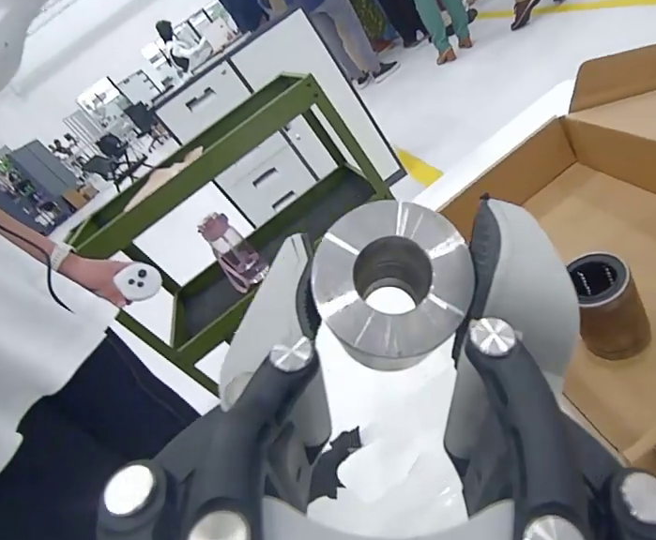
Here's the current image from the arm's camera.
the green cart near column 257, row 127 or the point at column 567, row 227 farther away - the green cart near column 257, row 127
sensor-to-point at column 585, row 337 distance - 31.9 centimetres
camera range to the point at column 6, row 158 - 493.8 centimetres
